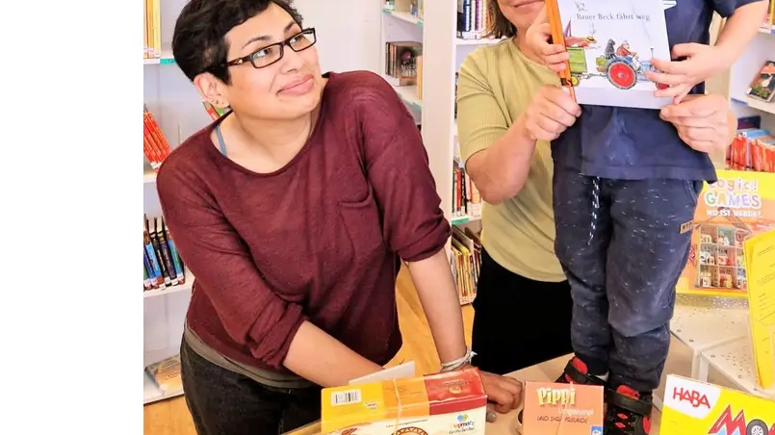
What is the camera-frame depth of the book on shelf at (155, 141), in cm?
246.7
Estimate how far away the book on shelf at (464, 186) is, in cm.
314.6
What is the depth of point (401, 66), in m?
3.623
